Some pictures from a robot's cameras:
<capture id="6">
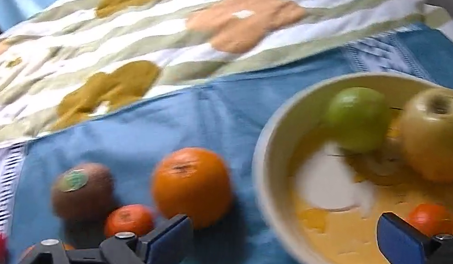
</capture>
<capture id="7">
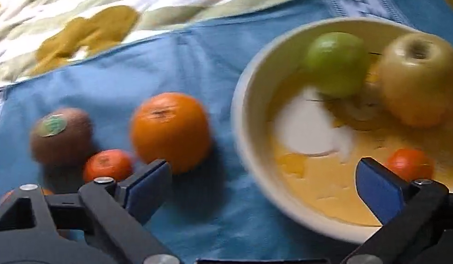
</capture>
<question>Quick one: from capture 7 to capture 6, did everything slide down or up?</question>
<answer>down</answer>
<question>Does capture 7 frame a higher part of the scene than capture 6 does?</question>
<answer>no</answer>
